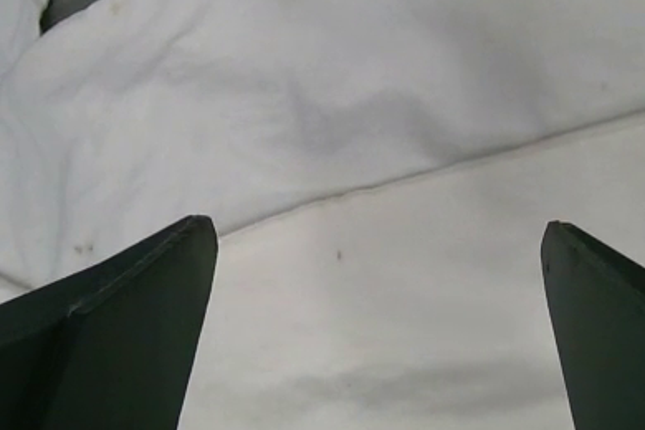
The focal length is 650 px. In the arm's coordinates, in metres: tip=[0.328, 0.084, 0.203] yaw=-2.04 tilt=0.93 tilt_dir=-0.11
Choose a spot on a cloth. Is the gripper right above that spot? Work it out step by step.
Cloth: pixel (470, 25)
Going straight down, the gripper lands at: (541, 186)
Gap right in the picture ~ -0.036 m
Gap up in the picture ~ 0.080 m
Picture right, in the arm's axes = (cos(yaw), sin(yaw)) = (cos(-2.04), sin(-2.04)) = (-0.452, -0.892)
Picture up, in the arm's axes = (-sin(yaw), cos(yaw)) = (0.892, -0.452)
Move = gap right * picture right + gap up * picture up = -0.036 * (-0.452, -0.892) + 0.080 * (0.892, -0.452) = (0.088, -0.004) m
Goal = tip + move = (0.328, 0.084) + (0.088, -0.004) = (0.416, 0.080) m
Length of the move = sqrt(0.088**2 + (-0.004)**2) = 0.088 m
Lined up (within 0.02 m)? 0.088 >= 0.02, so no
